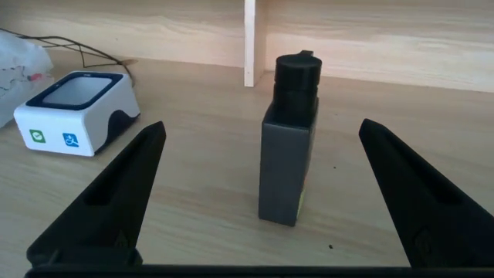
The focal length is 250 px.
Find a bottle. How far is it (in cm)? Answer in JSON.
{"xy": [290, 171], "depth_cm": 20.0}
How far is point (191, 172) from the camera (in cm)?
32.1
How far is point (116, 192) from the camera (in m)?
0.080
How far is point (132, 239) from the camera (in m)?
0.085
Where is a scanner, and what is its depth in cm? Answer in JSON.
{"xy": [73, 121], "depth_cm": 29.2}
